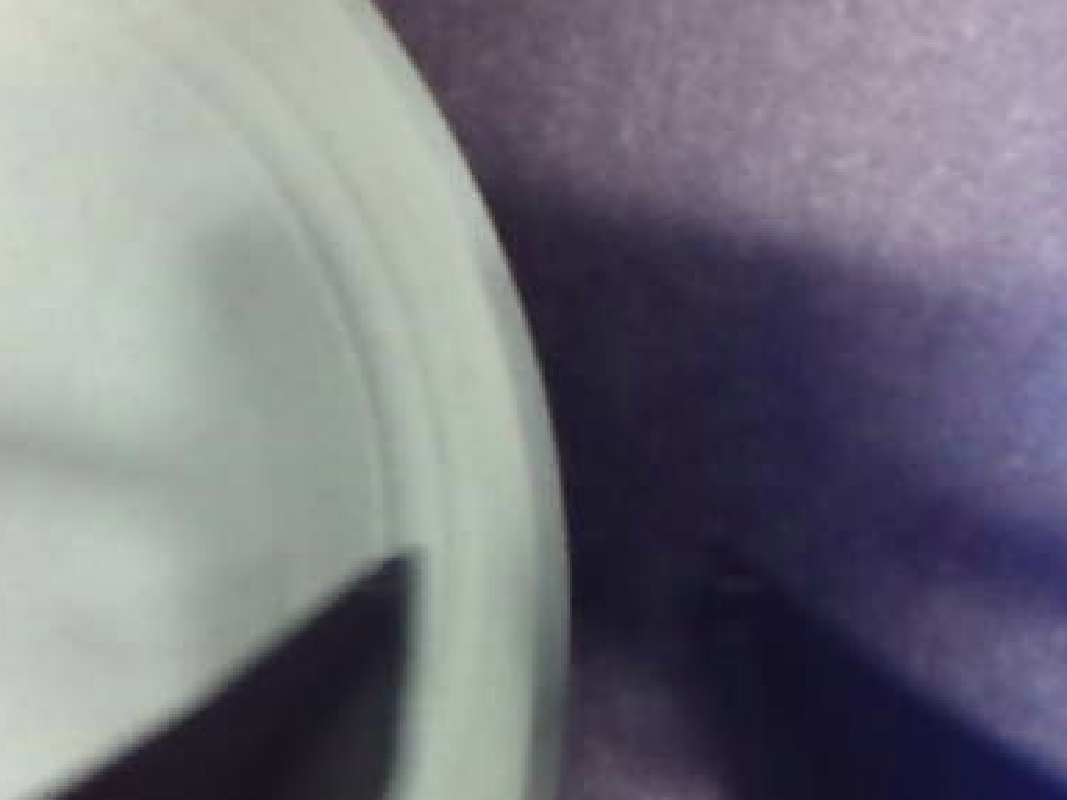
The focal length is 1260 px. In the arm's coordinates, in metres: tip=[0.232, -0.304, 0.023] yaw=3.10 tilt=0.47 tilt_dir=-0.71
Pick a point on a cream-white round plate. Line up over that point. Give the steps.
Cream-white round plate: at (90, 318)
Spot straight below the gripper: (558, 587)
Gap right in the image ≈ -0.057 m
Gap up in the image ≈ 0.028 m
Image right, in the arm's axes = (cos(yaw), sin(yaw)) = (cos(3.10), sin(3.10)) = (-0.999, 0.042)
Image up, in the arm's axes = (-sin(yaw), cos(yaw)) = (-0.042, -0.999)
Move = gap right × image right + gap up × image up = -0.057 × (-0.999, 0.042) + 0.028 × (-0.042, -0.999) = (0.056, -0.030) m
Target = tip + move = (0.232, -0.304) + (0.056, -0.030) = (0.288, -0.334) m
Length of the move = √(0.056² + (-0.030)²) = 0.064 m
Lined up already (within 0.02 m)? 0.064 ≥ 0.02, so no
